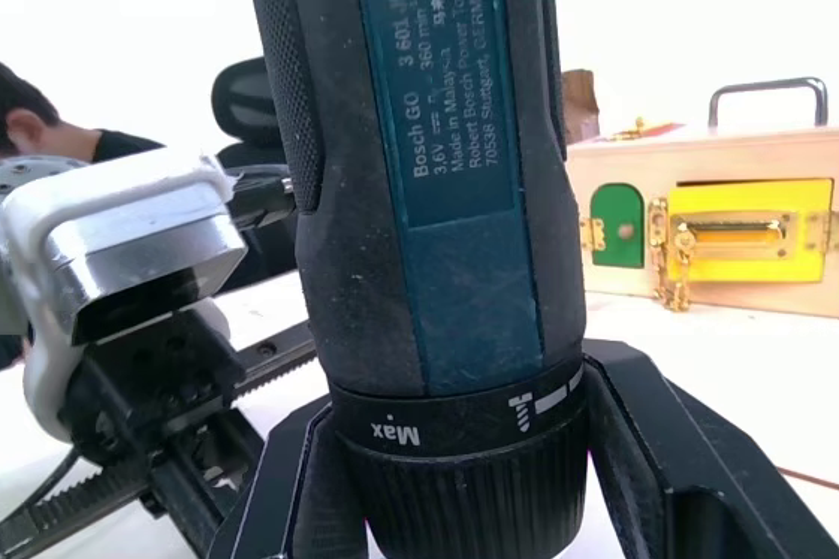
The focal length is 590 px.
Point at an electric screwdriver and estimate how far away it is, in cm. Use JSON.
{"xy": [422, 115], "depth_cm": 6.2}
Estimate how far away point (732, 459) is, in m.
0.063
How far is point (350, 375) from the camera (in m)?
0.074
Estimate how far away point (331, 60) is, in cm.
6.1
